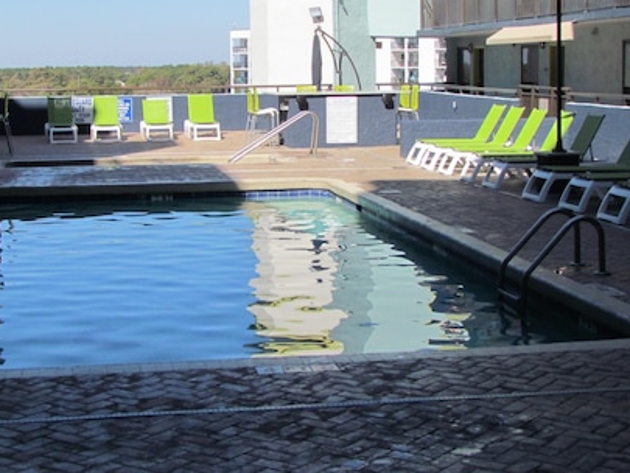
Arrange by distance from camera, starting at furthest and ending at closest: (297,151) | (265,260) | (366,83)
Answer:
1. (366,83)
2. (297,151)
3. (265,260)

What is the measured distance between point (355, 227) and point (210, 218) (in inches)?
82.7

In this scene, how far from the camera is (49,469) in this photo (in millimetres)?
5037

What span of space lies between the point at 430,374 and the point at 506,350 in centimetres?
73

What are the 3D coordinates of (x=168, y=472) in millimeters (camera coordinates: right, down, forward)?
(-632, 1017, 5014)

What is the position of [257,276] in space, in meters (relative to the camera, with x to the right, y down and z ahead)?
(-0.56, 0.39, 11.32)

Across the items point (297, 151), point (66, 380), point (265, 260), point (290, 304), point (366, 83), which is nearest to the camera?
point (66, 380)

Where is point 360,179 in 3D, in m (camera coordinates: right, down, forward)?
(0.68, -0.86, 17.56)

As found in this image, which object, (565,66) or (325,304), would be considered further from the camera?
(565,66)

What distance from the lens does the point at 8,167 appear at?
20321mm

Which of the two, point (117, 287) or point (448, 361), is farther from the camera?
point (117, 287)

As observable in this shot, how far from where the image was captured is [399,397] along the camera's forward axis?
613 centimetres

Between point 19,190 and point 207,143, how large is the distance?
29.9 feet

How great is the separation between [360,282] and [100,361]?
3559mm

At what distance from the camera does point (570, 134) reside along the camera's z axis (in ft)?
60.5

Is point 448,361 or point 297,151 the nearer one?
point 448,361

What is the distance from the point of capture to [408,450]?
530 cm

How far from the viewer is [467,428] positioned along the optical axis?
562cm

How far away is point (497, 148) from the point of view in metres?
18.3

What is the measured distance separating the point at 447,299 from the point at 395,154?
39.8ft

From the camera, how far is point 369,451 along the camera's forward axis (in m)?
5.28

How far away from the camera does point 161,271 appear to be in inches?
455

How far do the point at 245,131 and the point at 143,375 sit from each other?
76.4ft
